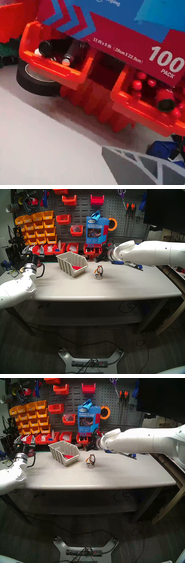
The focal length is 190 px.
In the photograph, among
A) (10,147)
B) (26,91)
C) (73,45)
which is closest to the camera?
(10,147)

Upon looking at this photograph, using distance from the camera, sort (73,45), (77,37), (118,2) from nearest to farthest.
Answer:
(118,2), (77,37), (73,45)

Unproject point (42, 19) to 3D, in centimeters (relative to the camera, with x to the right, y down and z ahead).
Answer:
(-5.8, -9.1, 22.6)

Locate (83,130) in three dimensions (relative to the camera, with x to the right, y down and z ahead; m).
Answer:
(-0.013, 0.067, 0.337)

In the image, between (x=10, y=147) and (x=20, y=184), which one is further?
(x=10, y=147)

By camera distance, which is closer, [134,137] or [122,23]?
[122,23]

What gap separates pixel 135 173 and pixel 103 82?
25.9 cm

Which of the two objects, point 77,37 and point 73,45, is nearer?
point 77,37

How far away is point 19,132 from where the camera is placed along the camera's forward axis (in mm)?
275

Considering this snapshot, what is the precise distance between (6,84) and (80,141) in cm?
18.6

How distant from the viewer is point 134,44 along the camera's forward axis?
213mm

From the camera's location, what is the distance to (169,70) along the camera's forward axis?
0.216 metres

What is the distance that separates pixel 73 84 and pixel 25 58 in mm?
79

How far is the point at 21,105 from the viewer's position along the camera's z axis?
32.6cm

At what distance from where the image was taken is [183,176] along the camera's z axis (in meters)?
0.074

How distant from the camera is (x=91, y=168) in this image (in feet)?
0.914

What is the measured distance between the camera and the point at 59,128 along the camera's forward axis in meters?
0.318

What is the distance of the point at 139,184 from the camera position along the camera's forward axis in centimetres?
8.3

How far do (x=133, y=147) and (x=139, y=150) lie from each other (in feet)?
0.041

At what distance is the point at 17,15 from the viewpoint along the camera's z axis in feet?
0.987

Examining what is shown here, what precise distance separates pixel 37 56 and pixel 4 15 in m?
0.090

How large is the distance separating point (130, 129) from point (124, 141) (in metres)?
0.043

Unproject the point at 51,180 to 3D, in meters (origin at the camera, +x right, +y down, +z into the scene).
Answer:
(-0.050, 0.115, 0.235)
